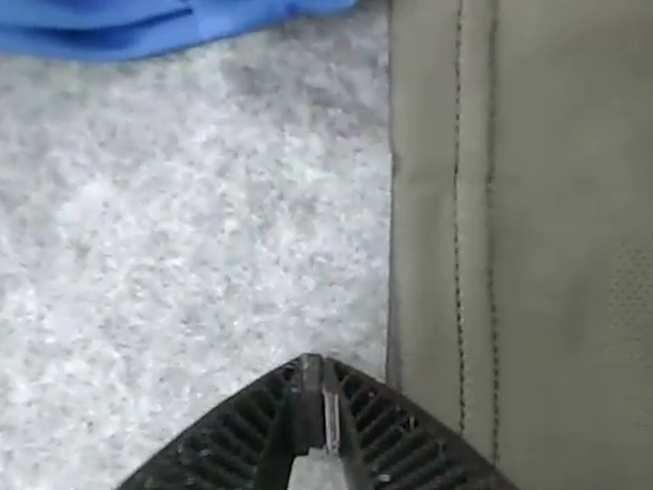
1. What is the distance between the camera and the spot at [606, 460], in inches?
approximately 4.6 in
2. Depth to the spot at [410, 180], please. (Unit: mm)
approximately 120 mm
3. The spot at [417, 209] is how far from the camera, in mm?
approximately 119 mm
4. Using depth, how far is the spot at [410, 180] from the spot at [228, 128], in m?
approximately 0.037 m
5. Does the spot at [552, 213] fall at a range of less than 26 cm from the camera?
yes
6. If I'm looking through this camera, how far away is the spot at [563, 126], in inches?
approximately 4.6 in
